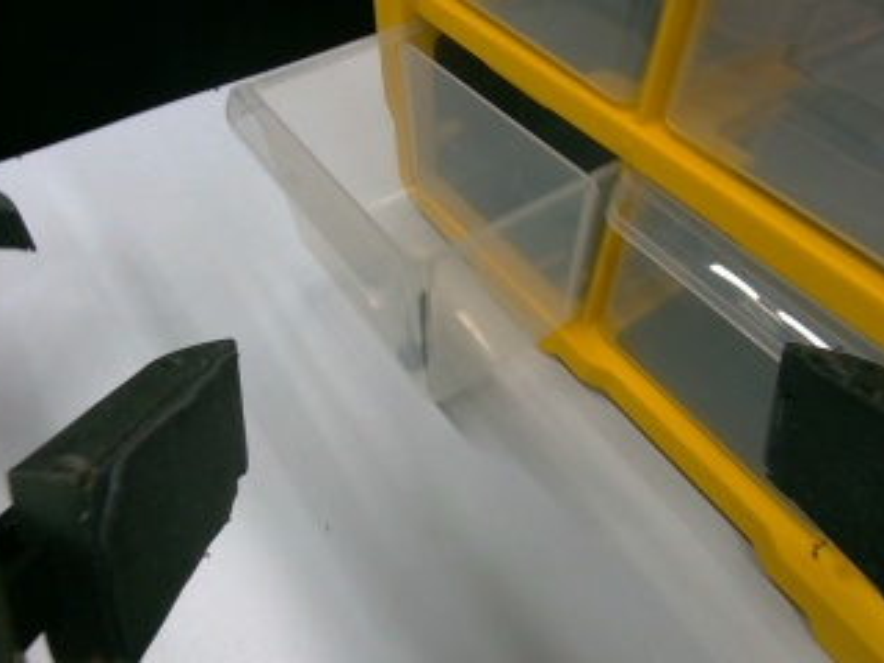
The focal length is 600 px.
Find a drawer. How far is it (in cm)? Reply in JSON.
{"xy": [448, 216], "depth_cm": 29.2}
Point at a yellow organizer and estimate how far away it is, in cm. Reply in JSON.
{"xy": [799, 117], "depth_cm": 13.9}
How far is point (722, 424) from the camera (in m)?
0.21
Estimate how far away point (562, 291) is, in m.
0.23
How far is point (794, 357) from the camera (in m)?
0.08
